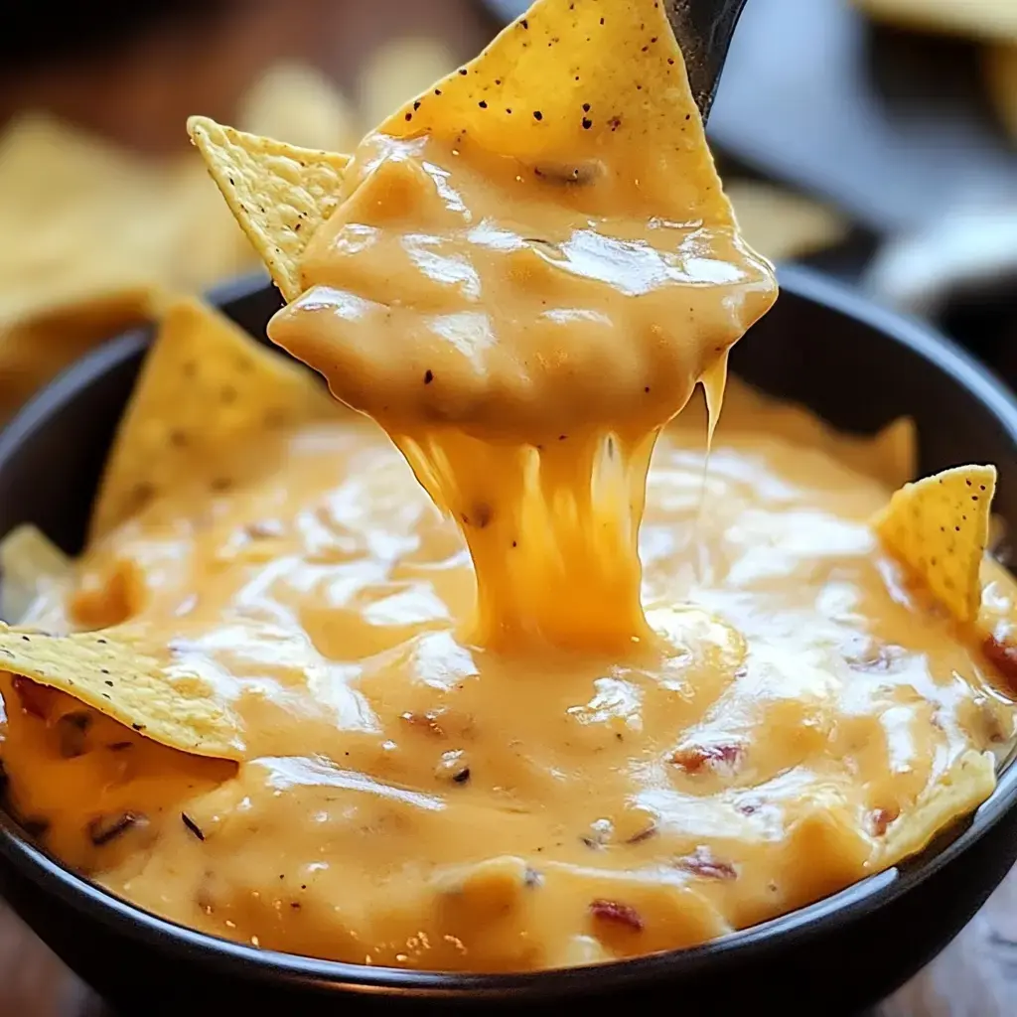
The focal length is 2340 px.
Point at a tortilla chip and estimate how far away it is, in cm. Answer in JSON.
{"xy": [200, 410], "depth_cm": 40.5}
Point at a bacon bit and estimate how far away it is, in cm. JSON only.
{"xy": [707, 757], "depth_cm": 32.2}
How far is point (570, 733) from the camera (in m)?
0.324
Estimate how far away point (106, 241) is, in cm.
50.7
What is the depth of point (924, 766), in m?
0.321
